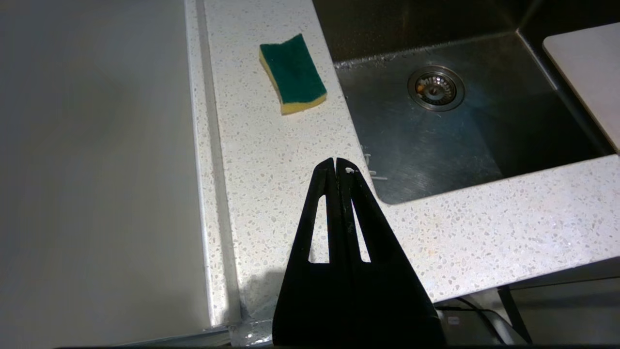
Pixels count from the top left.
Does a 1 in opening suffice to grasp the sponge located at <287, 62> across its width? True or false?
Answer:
false
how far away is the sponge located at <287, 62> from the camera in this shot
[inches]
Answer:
14.6
